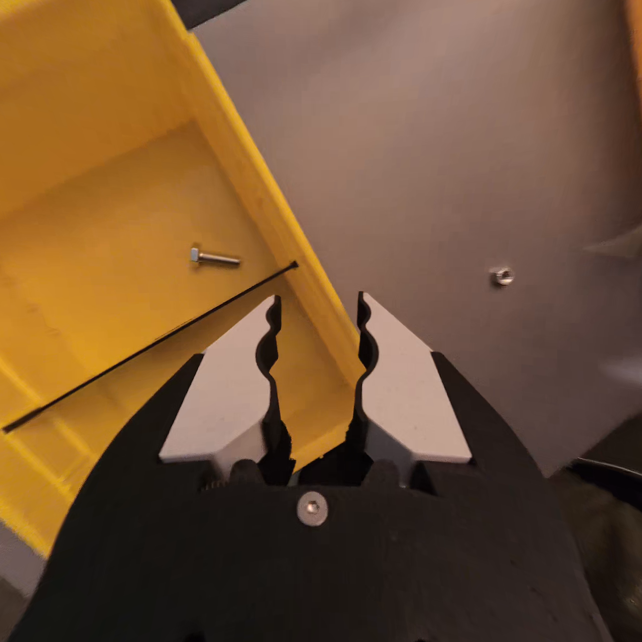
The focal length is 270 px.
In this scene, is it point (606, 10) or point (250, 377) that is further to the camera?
point (606, 10)

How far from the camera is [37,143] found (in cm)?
15.8

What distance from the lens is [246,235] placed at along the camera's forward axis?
23.0 cm

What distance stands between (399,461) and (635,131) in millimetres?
441

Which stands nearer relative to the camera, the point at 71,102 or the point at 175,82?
the point at 71,102

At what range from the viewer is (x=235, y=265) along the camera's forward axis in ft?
0.765

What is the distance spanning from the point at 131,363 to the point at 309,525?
244 mm

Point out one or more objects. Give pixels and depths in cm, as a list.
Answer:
- grey table (417, 156): 24.6 cm
- yellow box (104, 174): 20.4 cm
- single silver nut (502, 277): 28.0 cm
- silver hex bolt (213, 258): 21.9 cm

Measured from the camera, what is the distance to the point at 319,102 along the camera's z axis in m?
0.224

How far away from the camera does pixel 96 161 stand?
19.7 centimetres

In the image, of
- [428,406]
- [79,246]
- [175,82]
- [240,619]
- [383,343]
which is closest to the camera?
[240,619]

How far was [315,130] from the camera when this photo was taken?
0.227m

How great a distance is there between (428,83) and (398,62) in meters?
0.032

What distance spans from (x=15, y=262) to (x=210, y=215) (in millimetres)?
147

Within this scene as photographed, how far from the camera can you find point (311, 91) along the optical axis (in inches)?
8.71

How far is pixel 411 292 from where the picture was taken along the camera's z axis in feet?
0.884

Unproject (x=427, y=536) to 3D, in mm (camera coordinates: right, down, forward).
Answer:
(18, 37, 47)

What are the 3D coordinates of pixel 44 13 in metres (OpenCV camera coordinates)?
(-0.112, -0.125, 0.109)
